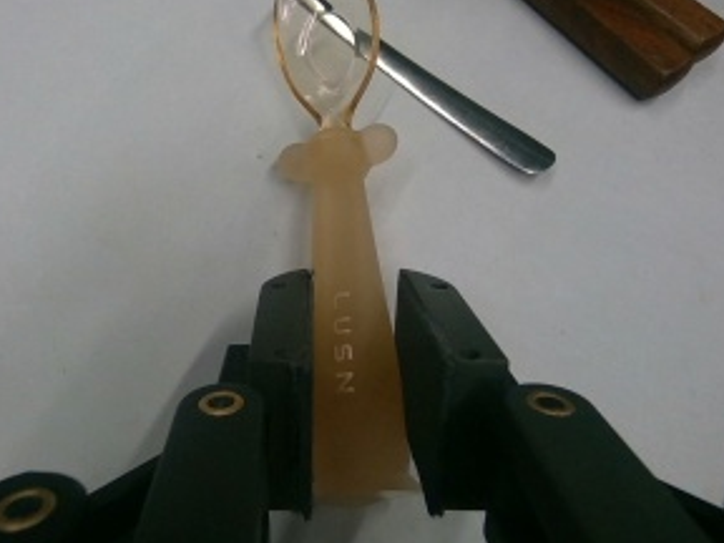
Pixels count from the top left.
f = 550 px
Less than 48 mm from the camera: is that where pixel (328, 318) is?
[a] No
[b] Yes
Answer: [a] No
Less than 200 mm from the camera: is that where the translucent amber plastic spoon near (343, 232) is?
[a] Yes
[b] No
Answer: [a] Yes
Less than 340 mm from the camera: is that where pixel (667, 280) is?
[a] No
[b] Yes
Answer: [b] Yes
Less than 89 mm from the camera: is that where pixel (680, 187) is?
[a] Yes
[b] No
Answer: [b] No
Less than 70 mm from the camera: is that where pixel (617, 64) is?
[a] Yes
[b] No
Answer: [b] No
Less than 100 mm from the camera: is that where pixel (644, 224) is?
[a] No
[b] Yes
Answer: [a] No
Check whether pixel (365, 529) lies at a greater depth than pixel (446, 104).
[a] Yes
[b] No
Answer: [b] No
